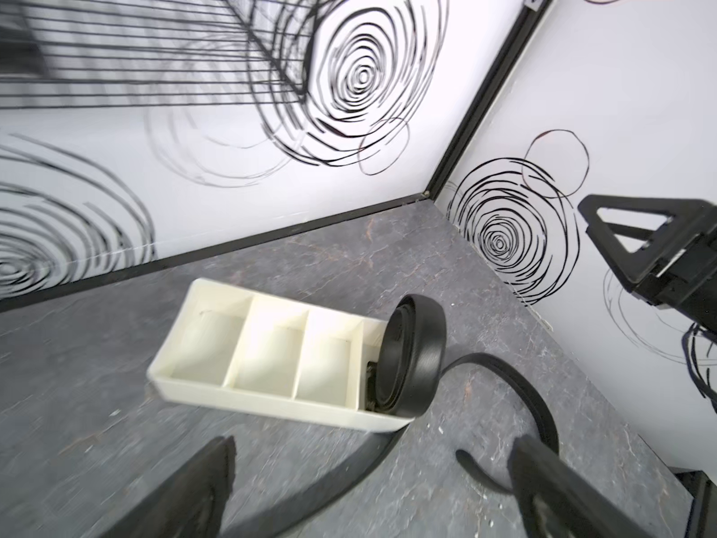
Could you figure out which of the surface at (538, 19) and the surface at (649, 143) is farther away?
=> surface at (538, 19)
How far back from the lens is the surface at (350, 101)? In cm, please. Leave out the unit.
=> 48.0
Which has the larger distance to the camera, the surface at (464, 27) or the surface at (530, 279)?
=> surface at (530, 279)
